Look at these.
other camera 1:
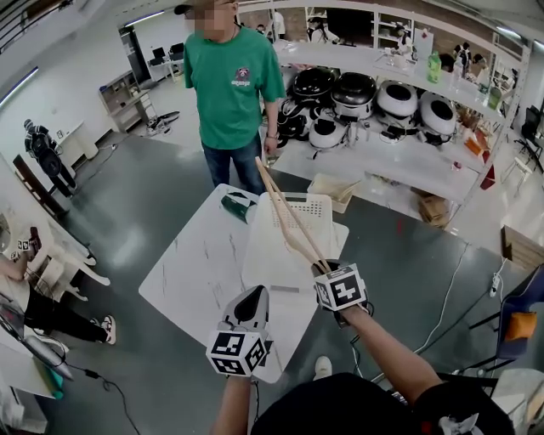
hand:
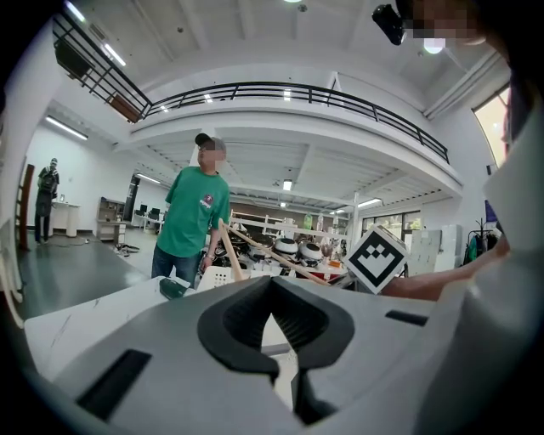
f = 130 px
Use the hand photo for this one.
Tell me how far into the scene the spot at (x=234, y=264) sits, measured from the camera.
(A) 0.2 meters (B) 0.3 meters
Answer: B
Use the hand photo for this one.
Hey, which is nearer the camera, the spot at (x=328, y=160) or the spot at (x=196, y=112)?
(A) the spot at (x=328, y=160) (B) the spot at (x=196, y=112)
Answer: B
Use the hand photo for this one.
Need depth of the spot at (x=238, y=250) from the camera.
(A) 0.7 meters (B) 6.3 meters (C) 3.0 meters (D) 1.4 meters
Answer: D
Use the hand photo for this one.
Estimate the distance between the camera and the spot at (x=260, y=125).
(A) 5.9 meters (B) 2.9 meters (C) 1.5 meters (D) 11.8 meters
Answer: C
